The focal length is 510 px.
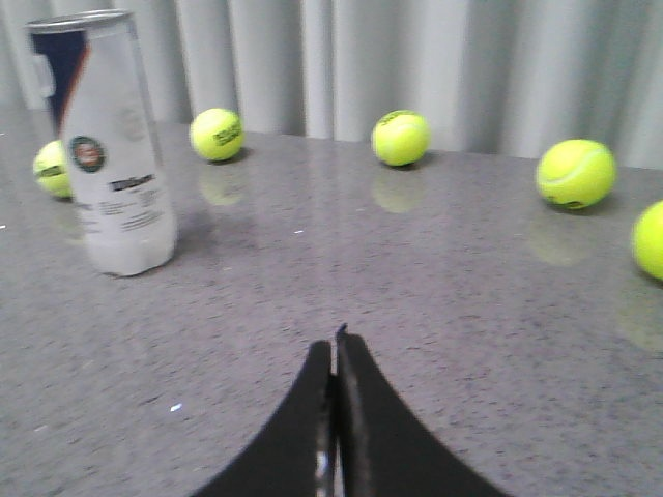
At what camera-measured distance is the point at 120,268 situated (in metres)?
0.442

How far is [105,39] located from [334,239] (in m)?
0.249

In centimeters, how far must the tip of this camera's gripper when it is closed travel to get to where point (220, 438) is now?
20.6

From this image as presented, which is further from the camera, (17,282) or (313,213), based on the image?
(313,213)

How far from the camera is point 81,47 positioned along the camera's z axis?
34.8 centimetres

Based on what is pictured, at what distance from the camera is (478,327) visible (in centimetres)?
36.3

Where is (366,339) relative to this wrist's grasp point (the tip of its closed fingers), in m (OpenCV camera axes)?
(0.024, 0.040, 0.243)

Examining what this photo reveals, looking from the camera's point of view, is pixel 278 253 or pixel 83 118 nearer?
pixel 83 118

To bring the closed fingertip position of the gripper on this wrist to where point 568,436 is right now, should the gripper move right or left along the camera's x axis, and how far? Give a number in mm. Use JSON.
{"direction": "right", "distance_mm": 128}

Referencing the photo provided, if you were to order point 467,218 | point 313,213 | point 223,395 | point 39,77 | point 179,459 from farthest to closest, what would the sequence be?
1. point 313,213
2. point 467,218
3. point 39,77
4. point 223,395
5. point 179,459

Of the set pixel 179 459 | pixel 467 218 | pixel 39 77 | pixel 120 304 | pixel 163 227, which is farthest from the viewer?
pixel 467 218

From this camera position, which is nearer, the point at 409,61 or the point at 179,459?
the point at 179,459

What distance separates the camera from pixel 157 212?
437mm

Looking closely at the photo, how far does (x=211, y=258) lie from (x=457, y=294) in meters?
0.221

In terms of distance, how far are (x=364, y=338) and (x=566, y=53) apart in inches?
16.72

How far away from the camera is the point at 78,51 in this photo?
34.8 cm

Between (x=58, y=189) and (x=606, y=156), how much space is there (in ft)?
1.909

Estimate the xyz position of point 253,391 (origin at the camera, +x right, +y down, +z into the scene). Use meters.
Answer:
(-0.047, 0.098, 0.323)

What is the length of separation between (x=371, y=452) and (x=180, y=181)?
0.607 meters

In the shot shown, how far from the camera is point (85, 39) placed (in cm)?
34.7

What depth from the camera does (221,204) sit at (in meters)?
0.573

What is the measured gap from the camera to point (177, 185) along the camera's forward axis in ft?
2.053

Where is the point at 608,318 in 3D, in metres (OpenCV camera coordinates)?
(0.198, 0.058, 0.363)

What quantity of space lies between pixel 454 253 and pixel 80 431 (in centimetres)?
31.4

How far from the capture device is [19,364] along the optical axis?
35.9 centimetres

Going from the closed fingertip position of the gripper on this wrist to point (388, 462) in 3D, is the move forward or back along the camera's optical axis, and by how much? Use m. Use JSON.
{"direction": "back", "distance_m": 0.049}

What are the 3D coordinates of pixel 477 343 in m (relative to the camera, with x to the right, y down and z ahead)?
(0.101, 0.073, 0.349)
